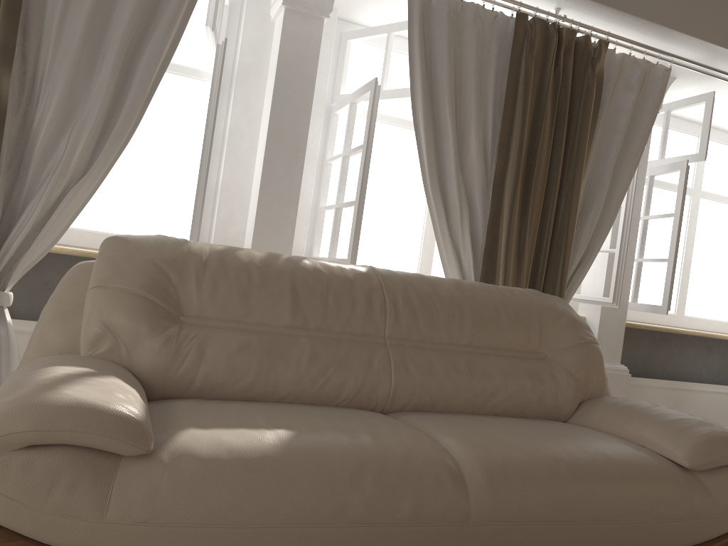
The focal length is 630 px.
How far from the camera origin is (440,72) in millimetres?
2925

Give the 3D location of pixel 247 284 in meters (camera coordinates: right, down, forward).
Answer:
(-0.35, 0.04, 1.91)

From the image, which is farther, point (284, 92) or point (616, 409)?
point (284, 92)

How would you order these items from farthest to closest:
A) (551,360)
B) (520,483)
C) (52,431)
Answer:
(551,360), (520,483), (52,431)

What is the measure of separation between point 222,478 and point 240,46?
2.61 metres

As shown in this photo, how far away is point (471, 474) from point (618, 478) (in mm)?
433

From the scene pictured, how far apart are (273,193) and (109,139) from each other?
82 centimetres

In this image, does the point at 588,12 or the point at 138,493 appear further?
the point at 588,12

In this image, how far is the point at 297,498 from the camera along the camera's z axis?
4.30 feet

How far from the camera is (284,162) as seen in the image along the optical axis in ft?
9.99

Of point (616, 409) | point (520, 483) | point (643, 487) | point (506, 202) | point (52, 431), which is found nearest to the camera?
point (52, 431)

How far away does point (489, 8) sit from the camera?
3221 millimetres

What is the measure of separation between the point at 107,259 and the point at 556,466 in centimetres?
135

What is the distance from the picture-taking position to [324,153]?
3.60m

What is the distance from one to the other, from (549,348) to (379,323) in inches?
26.7

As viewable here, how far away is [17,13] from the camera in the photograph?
225 cm

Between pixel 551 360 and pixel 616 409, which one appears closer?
pixel 616 409

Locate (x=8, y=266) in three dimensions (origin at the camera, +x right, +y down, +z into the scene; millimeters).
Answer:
(-1350, -23, 2391)

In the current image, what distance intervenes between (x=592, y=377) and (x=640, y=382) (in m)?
2.23

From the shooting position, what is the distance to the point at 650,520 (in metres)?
1.64

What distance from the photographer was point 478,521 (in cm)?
146

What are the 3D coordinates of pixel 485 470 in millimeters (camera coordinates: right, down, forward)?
(290, 474, 1510)

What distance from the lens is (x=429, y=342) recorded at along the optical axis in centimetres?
209
